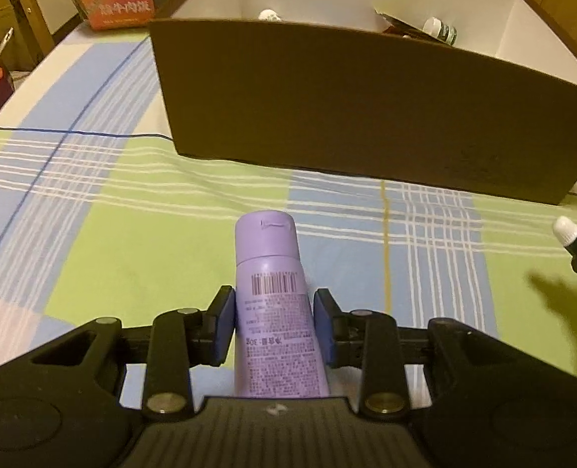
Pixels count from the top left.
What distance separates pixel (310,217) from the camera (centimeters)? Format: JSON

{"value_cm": 25.6}

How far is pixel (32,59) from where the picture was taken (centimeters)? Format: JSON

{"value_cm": 83.3}

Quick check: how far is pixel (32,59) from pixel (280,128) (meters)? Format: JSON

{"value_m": 1.054}

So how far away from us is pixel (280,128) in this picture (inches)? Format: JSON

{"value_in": 9.8}

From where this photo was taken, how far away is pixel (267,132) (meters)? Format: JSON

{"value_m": 0.255}

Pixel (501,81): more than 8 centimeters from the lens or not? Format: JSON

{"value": true}

